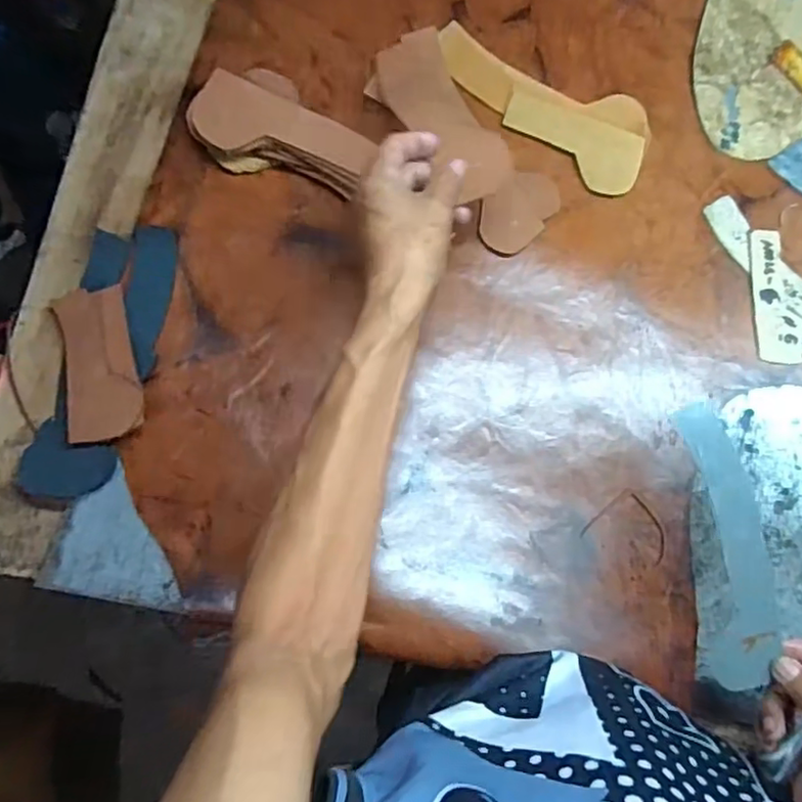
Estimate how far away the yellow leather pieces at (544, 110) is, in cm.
56.8
